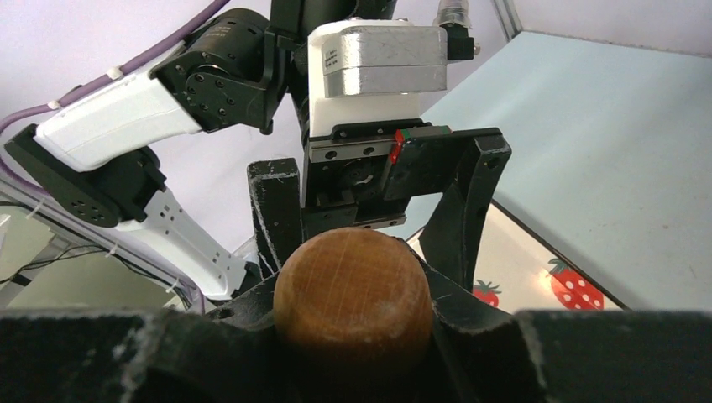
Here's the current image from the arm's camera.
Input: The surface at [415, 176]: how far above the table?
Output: About 30.6 cm.
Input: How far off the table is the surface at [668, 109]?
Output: About 0.0 cm.
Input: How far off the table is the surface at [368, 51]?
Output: About 39.0 cm.
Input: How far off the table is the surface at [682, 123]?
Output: About 0.0 cm.
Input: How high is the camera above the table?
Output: About 43.2 cm.
